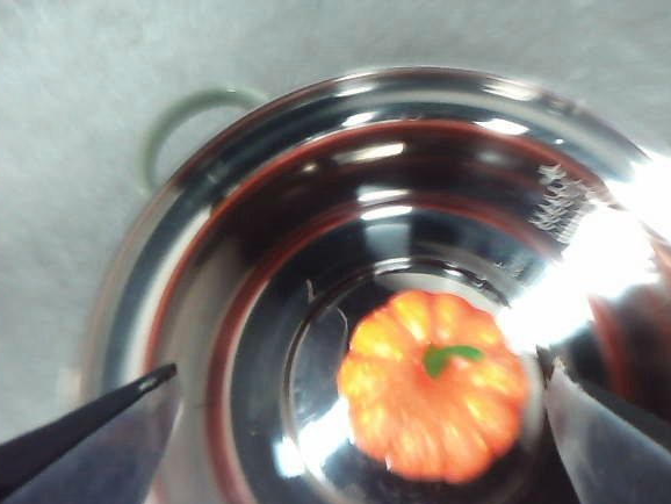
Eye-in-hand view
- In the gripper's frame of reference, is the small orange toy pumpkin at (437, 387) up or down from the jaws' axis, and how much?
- 3.8 cm down.
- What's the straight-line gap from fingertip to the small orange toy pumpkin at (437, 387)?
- 7.1 cm.
